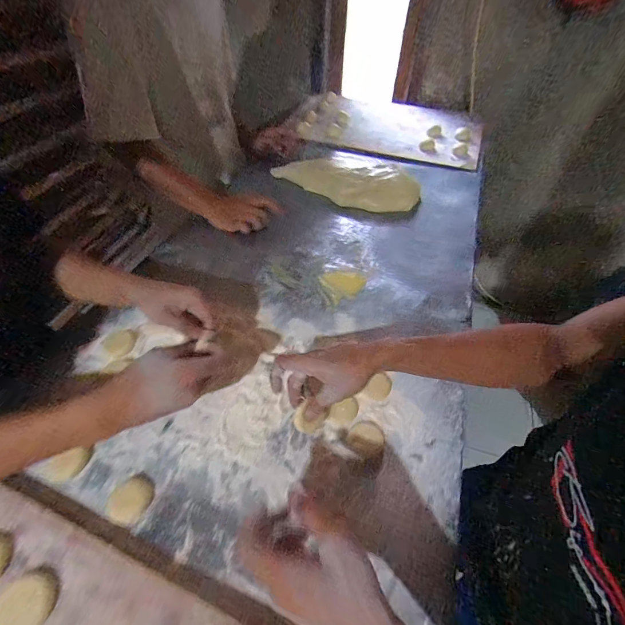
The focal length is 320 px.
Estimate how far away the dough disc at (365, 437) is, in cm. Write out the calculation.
Edge pixels: (345, 439), (385, 440)
Real span ≈ 5.4 cm
Apparent span = √((385 - 345)² + (440 - 439)²) = 40 px
Distance from the camera = focal length · real span / apparent span = 320 · 5.4 / 40 = 43.2 cm
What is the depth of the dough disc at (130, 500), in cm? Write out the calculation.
Edge pixels: (148, 476), (112, 522)
Real span ≈ 6.8 cm
Apparent span = √((148 - 112)² + (522 - 476)²) = 58 px
Distance from the camera = focal length · real span / apparent span = 320 · 6.8 / 58 = 37.5 cm
